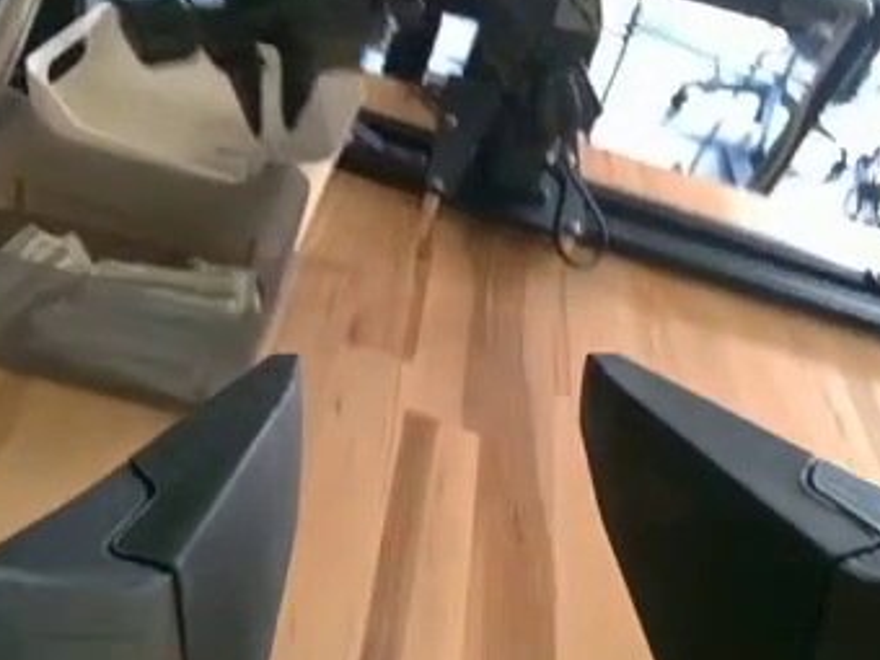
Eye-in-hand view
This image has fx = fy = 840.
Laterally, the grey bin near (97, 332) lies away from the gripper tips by 0.143 metres to the left.
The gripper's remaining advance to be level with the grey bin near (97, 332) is 0.262 metres.
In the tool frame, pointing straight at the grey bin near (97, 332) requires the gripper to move down.
